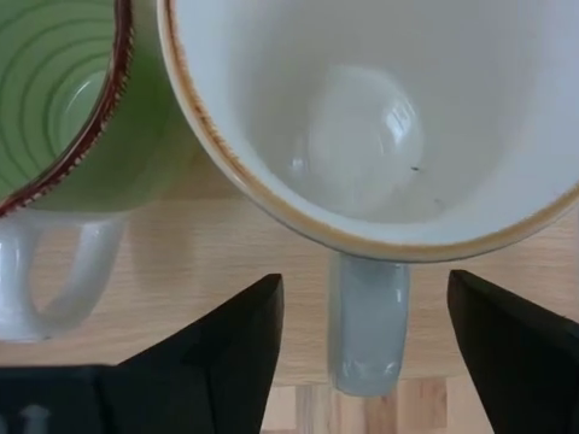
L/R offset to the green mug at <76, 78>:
left: 11 centimetres
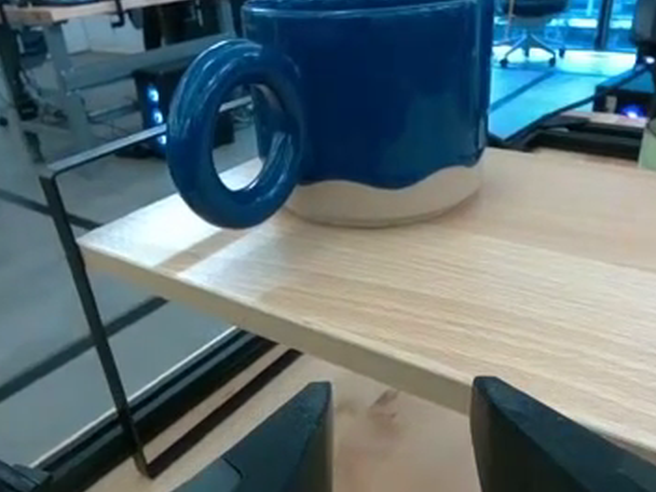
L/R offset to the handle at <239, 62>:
left: 5 centimetres
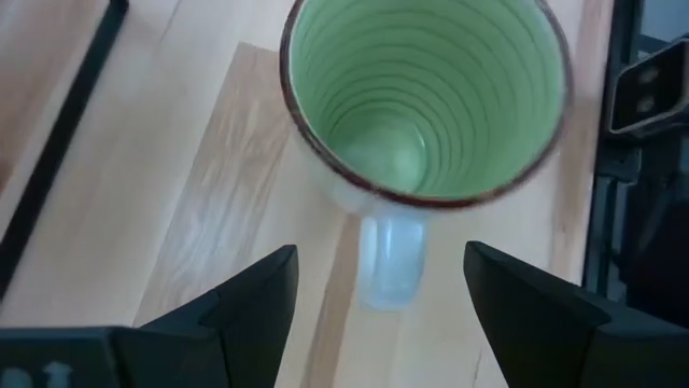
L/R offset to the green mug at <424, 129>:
right: 3 centimetres
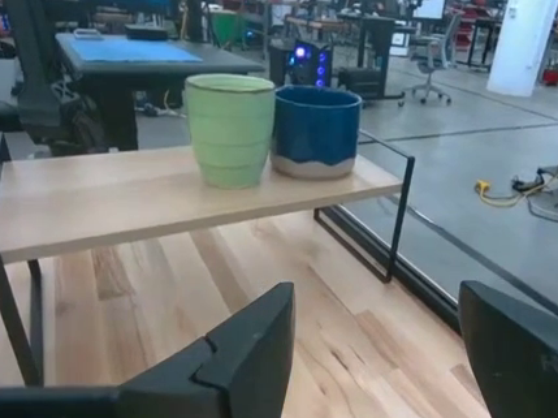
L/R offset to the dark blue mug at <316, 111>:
left: 3 centimetres
